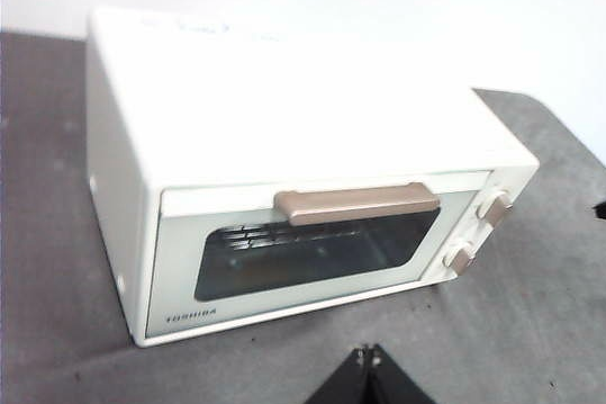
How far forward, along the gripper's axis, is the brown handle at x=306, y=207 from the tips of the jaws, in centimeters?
approx. 22.8 cm
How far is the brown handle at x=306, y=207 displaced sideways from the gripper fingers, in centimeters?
4.3 cm to the left
